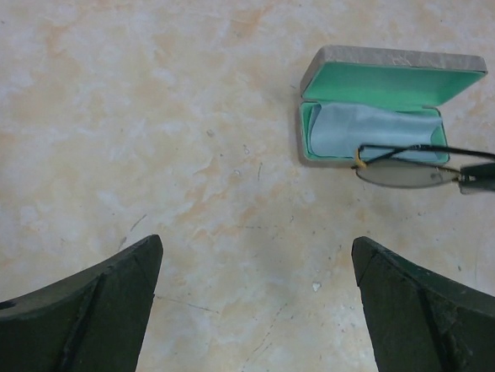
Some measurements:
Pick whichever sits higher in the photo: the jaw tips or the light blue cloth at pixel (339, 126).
the light blue cloth at pixel (339, 126)
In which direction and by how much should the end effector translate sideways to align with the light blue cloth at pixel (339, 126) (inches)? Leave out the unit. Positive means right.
+3
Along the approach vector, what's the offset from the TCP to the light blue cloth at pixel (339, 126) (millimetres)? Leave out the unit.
194
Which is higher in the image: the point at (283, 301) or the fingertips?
the fingertips
